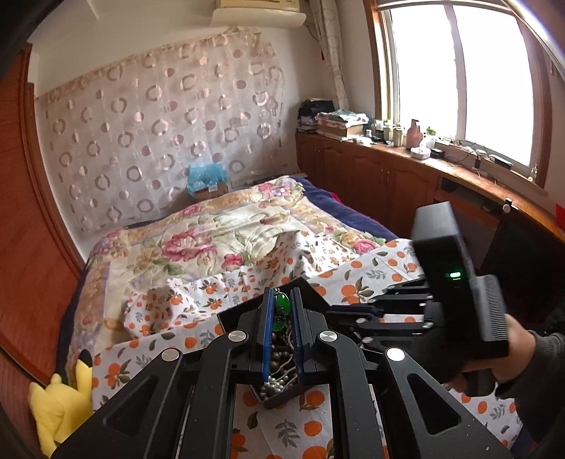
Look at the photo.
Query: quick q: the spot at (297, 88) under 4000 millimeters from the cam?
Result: yes
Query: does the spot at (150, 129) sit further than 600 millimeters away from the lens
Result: yes
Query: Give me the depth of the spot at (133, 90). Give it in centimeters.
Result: 113.3 centimeters
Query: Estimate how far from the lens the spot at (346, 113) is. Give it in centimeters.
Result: 156.5 centimeters
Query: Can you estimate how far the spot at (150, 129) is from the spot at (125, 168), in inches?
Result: 15.6 inches
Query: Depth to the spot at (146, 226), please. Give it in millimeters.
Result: 1150 millimeters
